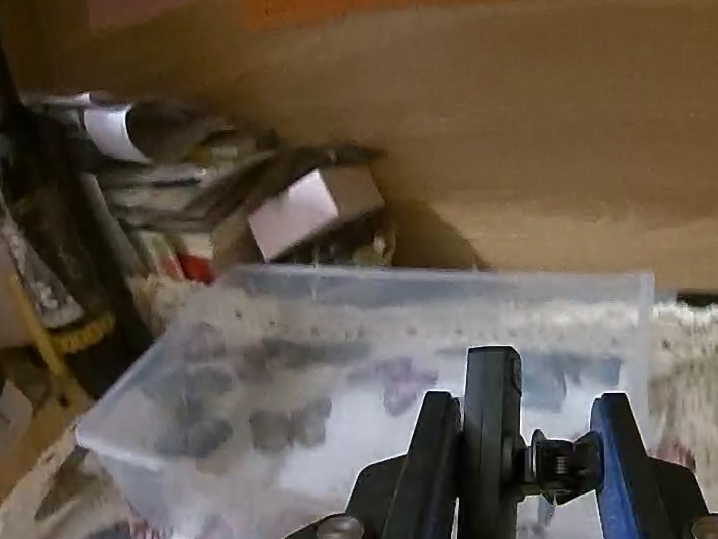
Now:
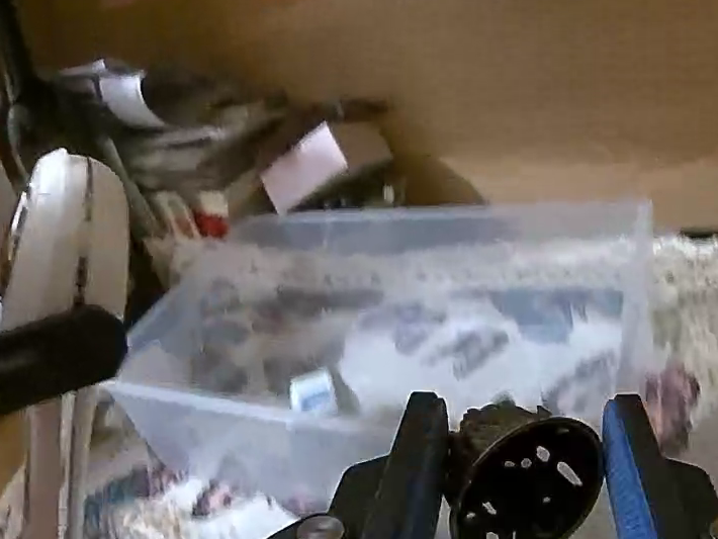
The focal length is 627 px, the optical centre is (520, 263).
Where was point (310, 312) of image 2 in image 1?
[297, 364]
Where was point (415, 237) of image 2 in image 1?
[404, 292]
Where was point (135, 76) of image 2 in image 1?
[120, 110]
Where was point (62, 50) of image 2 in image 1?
[48, 73]
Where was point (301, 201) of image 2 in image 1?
[290, 248]
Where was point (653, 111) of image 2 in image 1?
[654, 170]
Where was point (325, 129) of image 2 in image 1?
[315, 175]
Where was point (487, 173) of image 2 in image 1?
[483, 225]
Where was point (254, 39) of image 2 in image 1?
[245, 73]
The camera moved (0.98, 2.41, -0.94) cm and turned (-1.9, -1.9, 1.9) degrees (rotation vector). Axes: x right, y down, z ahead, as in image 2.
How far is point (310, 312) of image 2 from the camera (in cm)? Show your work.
Match in image 1: (297, 364)
Lens distortion: too large to triangulate
Depth: about 40.5 cm
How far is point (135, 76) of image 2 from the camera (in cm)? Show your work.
Match in image 1: (120, 110)
Lens distortion: too large to triangulate
Depth: about 34.8 cm
